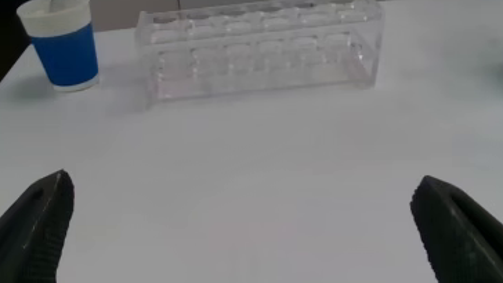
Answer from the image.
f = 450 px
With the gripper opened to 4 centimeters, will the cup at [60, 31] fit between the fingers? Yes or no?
No.
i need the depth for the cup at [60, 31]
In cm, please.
46.7 centimeters.
